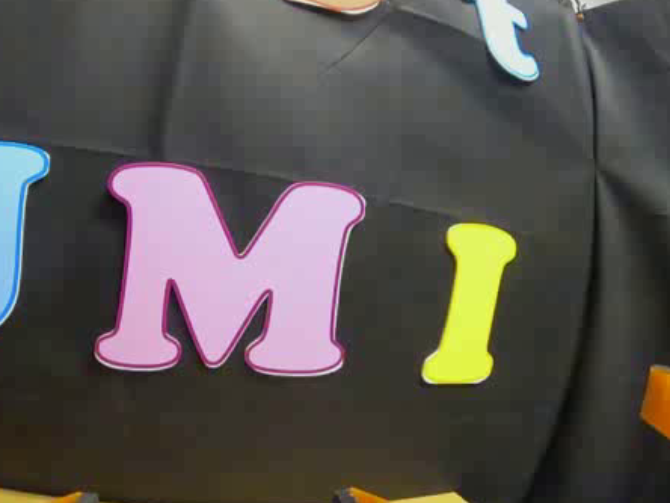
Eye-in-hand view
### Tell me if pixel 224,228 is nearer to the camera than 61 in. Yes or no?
Yes.

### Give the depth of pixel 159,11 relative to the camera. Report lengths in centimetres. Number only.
60.3

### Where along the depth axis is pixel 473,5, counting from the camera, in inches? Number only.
32.8

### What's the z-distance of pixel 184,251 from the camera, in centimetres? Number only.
62.1

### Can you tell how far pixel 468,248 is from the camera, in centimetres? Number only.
79.7

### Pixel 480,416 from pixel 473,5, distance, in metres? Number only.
0.884

